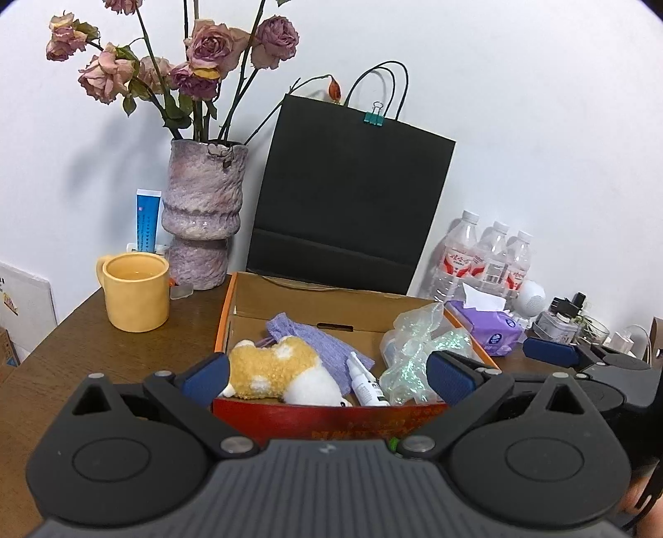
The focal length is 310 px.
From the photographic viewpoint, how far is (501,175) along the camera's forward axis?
0.529 metres

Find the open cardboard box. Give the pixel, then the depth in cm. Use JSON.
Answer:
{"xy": [257, 296], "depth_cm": 43.8}

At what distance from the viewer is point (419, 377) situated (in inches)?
12.06

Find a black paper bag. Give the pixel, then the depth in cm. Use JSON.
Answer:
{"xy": [352, 199], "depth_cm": 42.8}

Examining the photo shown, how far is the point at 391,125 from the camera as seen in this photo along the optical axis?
0.390 meters

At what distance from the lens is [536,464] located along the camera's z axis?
44 millimetres

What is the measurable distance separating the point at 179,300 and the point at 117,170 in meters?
0.328

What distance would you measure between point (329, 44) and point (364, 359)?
51.9cm

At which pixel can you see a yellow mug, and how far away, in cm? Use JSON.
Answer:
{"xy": [135, 292], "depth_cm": 32.8}

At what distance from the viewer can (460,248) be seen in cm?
53.6

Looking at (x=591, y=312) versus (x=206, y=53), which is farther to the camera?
(x=591, y=312)

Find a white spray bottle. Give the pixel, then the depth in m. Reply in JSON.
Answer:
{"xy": [365, 383], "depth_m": 0.339}

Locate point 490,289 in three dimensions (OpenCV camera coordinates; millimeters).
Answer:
(326, 21, 565)

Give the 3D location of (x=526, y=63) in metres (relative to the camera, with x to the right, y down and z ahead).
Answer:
(0.411, -0.449, 0.423)

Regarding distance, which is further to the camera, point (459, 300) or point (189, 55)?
point (459, 300)

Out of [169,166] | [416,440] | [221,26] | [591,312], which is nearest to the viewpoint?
[416,440]

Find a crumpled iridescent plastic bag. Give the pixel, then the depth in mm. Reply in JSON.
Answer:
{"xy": [414, 352], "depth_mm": 336}

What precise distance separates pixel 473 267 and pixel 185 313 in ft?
1.730

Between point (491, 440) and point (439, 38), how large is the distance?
0.626 meters

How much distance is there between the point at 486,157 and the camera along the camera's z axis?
515mm

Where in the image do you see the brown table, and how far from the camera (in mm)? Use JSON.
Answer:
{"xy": [83, 339], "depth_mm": 300}

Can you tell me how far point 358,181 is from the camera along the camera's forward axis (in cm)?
41.9

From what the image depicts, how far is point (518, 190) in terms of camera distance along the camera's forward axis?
54.1 centimetres
